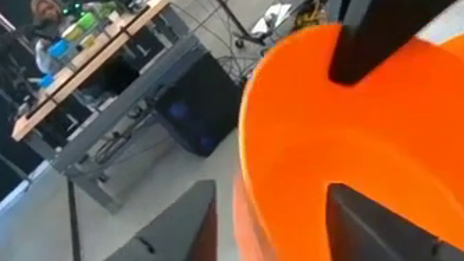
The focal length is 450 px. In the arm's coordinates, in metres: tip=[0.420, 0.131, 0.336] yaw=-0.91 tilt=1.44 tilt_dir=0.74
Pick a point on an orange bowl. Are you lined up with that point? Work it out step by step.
Orange bowl: pixel (423, 135)
Going straight down, the gripper lands at: (276, 201)
Offset right in the picture ≈ 0.045 m
Offset up in the picture ≈ 0.064 m
Picture right, in the arm's axes = (cos(yaw), sin(yaw)) = (cos(-0.91), sin(-0.91)) = (0.614, -0.790)
Picture up, in the arm's axes = (-sin(yaw), cos(yaw)) = (0.790, 0.614)
Move = offset right × picture right + offset up × picture up = 0.045 × (0.614, -0.790) + 0.064 × (0.790, 0.614) = (0.078, 0.004) m
New position = tip + move = (0.420, 0.131) + (0.078, 0.004) = (0.498, 0.135) m
Distance to move = √(0.078² + 0.004²) = 0.078 m
Lined up (within 0.02 m)? 0.078 ≥ 0.02, so no
